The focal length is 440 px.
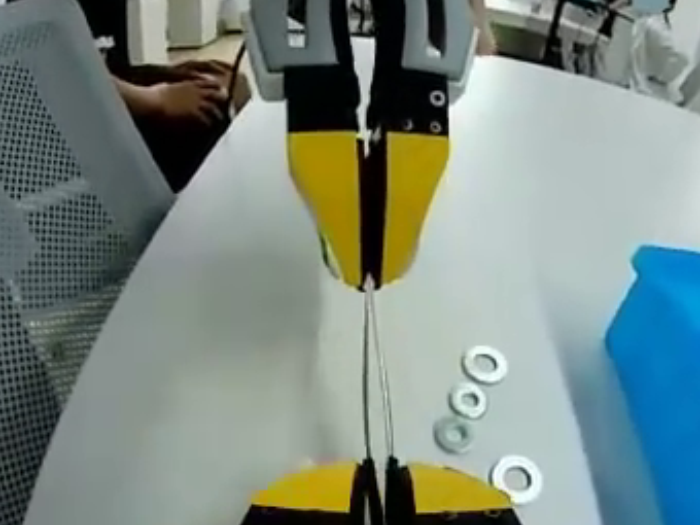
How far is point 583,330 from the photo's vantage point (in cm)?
19.6

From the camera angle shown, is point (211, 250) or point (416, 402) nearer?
point (416, 402)

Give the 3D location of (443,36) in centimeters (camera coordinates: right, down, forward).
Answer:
(3.0, -7.7, 13.0)

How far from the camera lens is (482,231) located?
0.842 feet

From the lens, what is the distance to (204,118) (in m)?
0.76

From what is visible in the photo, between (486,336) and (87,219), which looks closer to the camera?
(486,336)

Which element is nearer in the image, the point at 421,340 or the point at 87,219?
the point at 421,340

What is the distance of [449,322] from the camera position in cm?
19.8

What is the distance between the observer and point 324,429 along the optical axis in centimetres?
15.1

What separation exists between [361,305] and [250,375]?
0.06 meters

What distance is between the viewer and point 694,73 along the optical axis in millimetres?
1550

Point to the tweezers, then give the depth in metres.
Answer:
(371,373), 0.173 metres

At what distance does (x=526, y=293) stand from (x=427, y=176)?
118 millimetres

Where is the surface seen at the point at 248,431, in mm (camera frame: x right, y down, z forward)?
(-38, 61, 148)

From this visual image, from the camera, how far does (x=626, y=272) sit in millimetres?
236

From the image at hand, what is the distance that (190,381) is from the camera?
16.3 cm

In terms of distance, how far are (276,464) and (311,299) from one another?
0.276ft

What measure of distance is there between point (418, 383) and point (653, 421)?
4.02 inches
